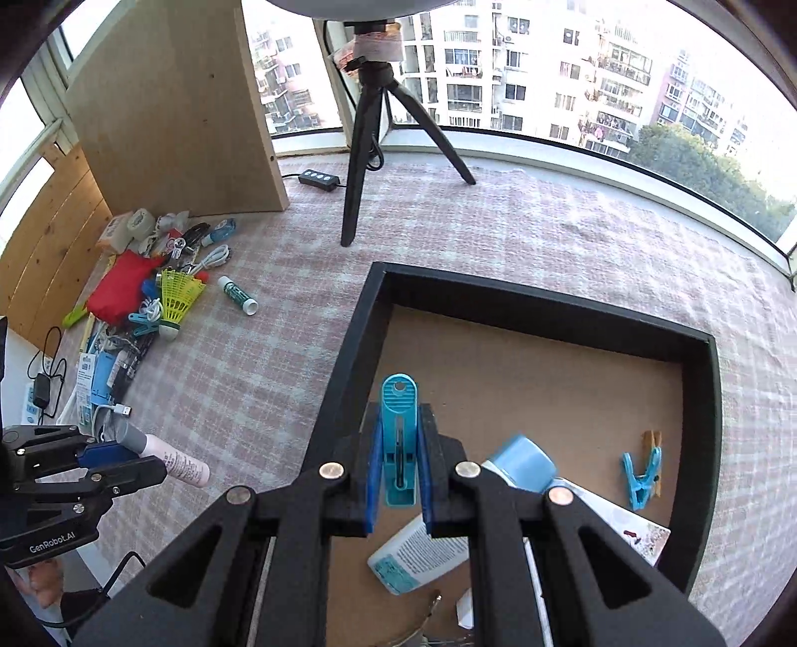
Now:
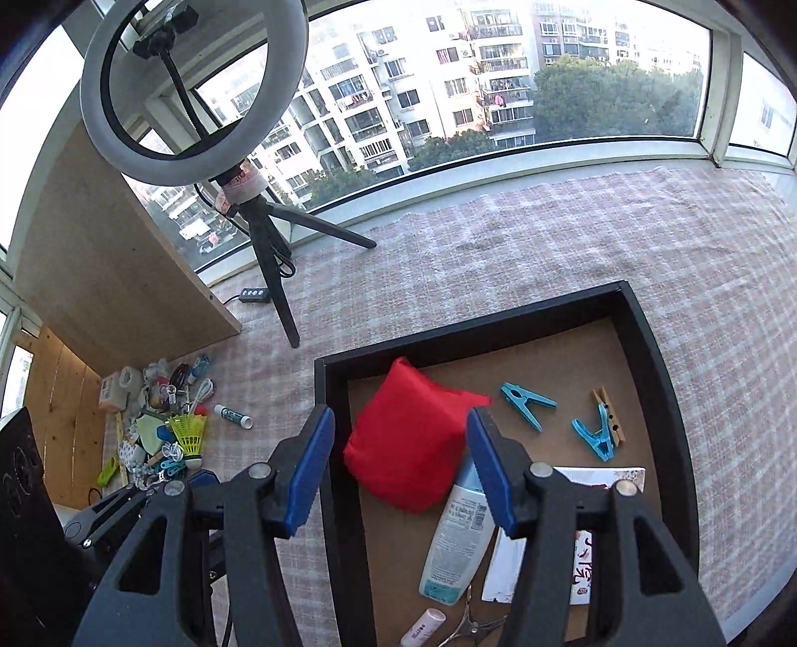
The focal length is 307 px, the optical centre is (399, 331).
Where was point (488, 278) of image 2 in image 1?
[585, 269]
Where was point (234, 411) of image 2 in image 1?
[241, 289]
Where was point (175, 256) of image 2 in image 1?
[256, 100]
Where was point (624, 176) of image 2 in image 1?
[722, 247]
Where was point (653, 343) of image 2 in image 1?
[719, 409]
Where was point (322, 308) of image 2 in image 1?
[393, 218]
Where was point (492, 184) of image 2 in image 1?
[608, 187]
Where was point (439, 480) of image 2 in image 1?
hidden
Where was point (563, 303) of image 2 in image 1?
[656, 326]
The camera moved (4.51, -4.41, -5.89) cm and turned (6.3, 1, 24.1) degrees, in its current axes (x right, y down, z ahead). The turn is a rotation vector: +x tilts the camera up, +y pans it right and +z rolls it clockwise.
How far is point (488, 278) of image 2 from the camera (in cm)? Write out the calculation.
Match in image 1: (585, 269)
Lens distortion: too large to triangulate
Depth by eye ≈ 33.5 cm
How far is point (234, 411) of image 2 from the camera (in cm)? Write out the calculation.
Match in image 1: (241, 289)
Lens distortion: too large to triangulate
Depth by eye ≈ 35.0 cm
